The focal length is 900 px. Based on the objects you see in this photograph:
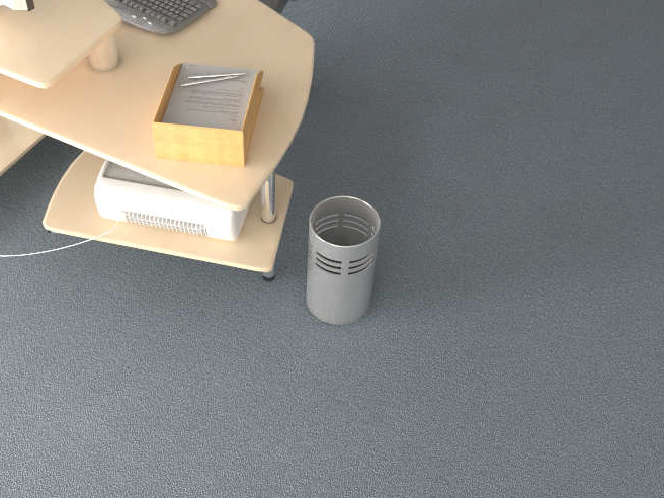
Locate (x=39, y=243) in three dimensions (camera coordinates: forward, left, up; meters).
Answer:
(3.02, 1.00, 0.02)

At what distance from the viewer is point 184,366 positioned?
2.71 m

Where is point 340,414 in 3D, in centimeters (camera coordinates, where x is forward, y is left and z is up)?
(263, -2, -48)

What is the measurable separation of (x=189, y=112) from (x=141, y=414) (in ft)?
2.99

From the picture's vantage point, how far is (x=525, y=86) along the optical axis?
3.71 m

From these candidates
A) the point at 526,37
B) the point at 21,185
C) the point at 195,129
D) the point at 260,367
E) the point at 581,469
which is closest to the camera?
the point at 195,129

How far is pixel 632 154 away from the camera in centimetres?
345

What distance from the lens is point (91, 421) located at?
2.56 m

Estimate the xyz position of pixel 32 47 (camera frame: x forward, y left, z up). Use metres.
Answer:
(2.28, 0.77, 0.52)

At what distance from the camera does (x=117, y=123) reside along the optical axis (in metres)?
2.33

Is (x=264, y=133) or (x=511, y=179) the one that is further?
(x=511, y=179)

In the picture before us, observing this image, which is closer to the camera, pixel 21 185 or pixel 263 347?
pixel 263 347

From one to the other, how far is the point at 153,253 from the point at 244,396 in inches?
25.7

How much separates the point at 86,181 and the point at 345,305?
91cm

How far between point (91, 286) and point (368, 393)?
97cm

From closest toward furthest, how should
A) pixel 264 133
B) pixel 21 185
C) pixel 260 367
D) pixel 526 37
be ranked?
pixel 264 133 < pixel 260 367 < pixel 21 185 < pixel 526 37

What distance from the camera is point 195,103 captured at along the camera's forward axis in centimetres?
229

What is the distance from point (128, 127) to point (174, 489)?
99 cm

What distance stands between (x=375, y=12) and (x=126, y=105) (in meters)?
1.91

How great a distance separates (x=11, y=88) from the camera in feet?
7.92

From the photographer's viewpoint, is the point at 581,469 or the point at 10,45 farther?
the point at 581,469

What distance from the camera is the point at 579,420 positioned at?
266 centimetres

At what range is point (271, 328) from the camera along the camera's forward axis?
9.26 feet
